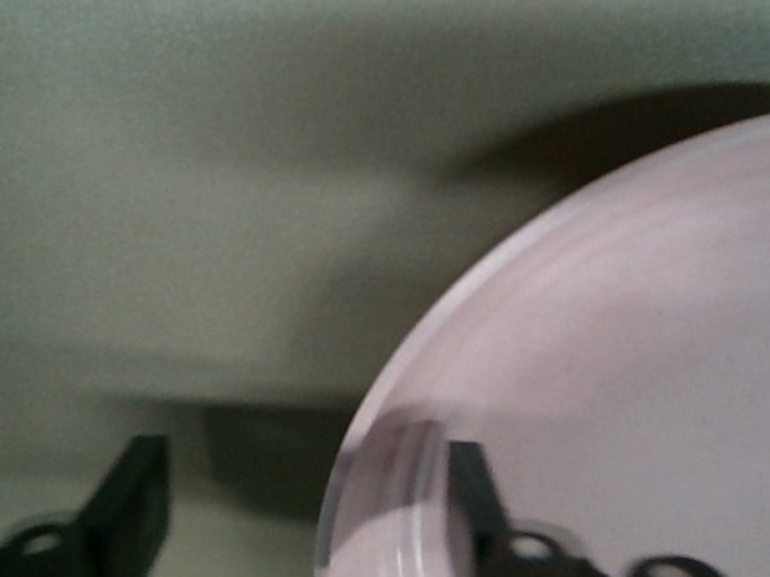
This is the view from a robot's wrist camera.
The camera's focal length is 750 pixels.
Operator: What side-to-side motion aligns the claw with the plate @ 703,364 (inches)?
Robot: From here, 3.3 in right.
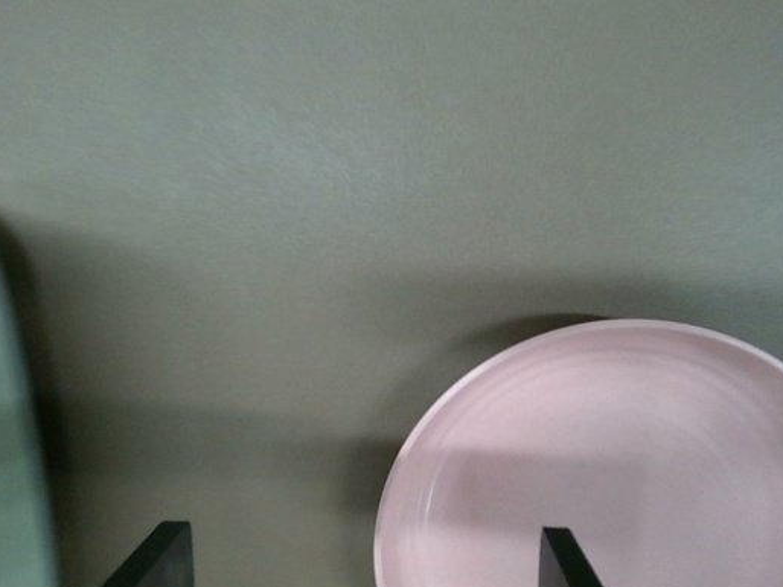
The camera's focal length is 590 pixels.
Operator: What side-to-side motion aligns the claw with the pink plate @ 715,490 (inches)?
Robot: From here, 5.7 in right.
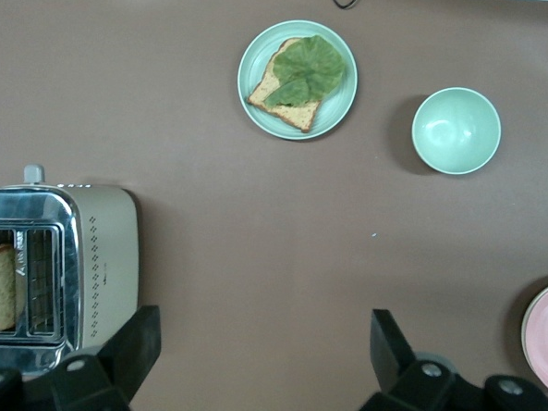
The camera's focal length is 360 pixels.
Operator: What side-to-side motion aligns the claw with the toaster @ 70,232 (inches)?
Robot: From here, 10.8 in left.
